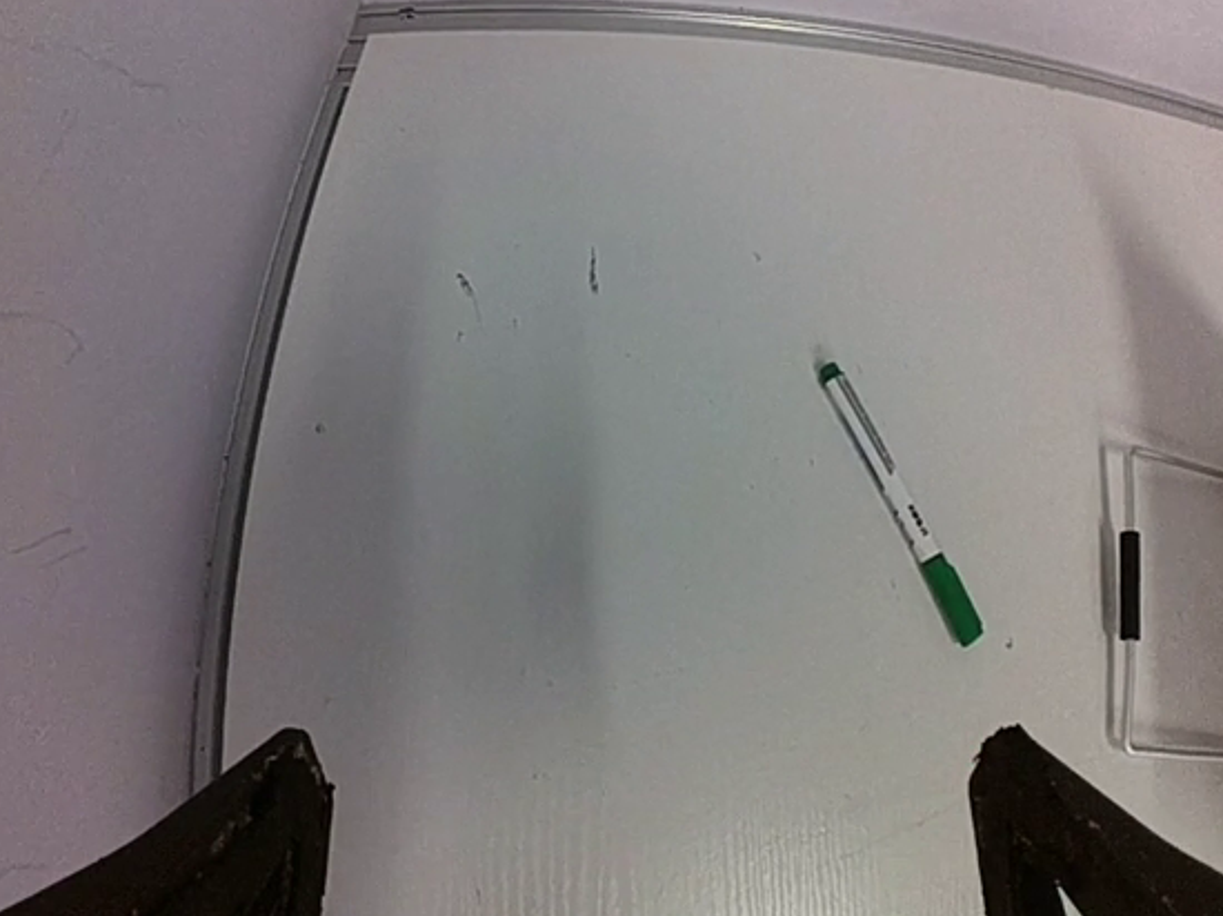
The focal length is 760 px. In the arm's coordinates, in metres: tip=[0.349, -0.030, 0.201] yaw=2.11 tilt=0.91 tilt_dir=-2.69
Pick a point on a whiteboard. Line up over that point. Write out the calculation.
Whiteboard: at (590, 616)
Going straight down, the gripper lands at: (605, 755)
Error right in the image ≈ -0.007 m
Error up in the image ≈ 0.057 m
Image right, in the arm's axes = (cos(yaw), sin(yaw)) = (cos(2.11), sin(2.11)) = (-0.513, 0.858)
Image up, in the arm's axes = (-sin(yaw), cos(yaw)) = (-0.858, -0.513)
Move = error right * image right + error up * image up = -0.007 * (-0.513, 0.858) + 0.057 * (-0.858, -0.513) = (-0.045, -0.035) m
Goal = tip + move = (0.349, -0.030) + (-0.045, -0.035) = (0.304, -0.065) m
Length of the move = sqrt((-0.045)^2 + (-0.035)^2) = 0.057 m
Lined up to begin with (within 0.02 m)? 0.057 >= 0.02, so no
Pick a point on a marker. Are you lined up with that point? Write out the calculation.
Marker: at (955, 605)
Going straight down, the gripper lands at: (605, 755)
Error right in the image ≈ 0.150 m
Error up in the image ≈ 0.057 m
Image right, in the arm's axes = (cos(yaw), sin(yaw)) = (cos(2.11), sin(2.11)) = (-0.513, 0.858)
Image up, in the arm's axes = (-sin(yaw), cos(yaw)) = (-0.858, -0.513)
Move = error right * image right + error up * image up = 0.150 * (-0.513, 0.858) + 0.057 * (-0.858, -0.513) = (-0.126, 0.099) m
Goal = tip + move = (0.349, -0.030) + (-0.126, 0.099) = (0.223, 0.069) m
Length of the move = sqrt((-0.126)^2 + 0.099^2) = 0.160 m
Lined up (within 0.02 m)? 0.160 >= 0.02, so no
